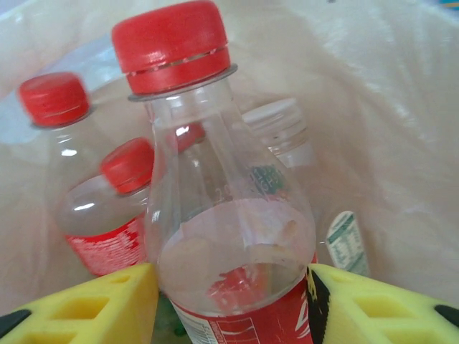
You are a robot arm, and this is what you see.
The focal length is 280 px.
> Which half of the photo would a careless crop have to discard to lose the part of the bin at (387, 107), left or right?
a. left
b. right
b
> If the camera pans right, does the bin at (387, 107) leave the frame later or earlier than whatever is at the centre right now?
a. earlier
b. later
b
